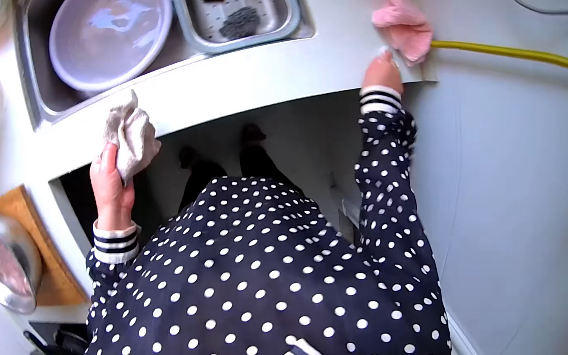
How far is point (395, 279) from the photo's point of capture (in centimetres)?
23.9

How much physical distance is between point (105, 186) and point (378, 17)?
54.3cm

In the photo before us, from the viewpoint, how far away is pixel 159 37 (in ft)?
1.51

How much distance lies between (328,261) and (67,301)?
0.68 metres

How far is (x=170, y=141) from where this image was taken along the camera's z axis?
129.6 cm

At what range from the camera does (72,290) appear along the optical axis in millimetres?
439

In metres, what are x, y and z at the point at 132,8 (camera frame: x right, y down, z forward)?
(-0.372, -0.462, 0.482)

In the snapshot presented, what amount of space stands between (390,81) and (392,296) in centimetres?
36.1

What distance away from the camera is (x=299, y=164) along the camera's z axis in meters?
1.36

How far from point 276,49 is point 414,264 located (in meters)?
0.42

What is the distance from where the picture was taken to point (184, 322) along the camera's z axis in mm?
187

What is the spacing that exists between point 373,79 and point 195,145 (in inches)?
39.92

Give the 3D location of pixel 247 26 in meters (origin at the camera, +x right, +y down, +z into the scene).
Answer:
(-0.065, -0.329, 0.484)

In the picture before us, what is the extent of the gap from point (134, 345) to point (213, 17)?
1.953ft

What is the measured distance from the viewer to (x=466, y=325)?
1.632ft

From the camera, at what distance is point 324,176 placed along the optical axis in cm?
140.5

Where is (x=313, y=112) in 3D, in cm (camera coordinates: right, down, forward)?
(15.2, -31.9, 123.5)

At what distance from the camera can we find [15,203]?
333mm
